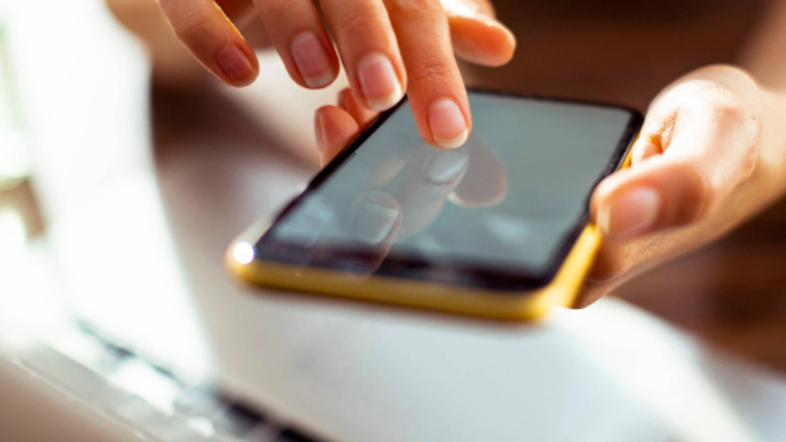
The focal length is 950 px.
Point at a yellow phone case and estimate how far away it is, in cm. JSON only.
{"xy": [416, 287], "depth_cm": 18.4}
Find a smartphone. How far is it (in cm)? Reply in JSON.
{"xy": [451, 210], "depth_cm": 20.9}
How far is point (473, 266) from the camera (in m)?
0.189
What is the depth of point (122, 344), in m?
0.295
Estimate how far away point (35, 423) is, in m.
0.214
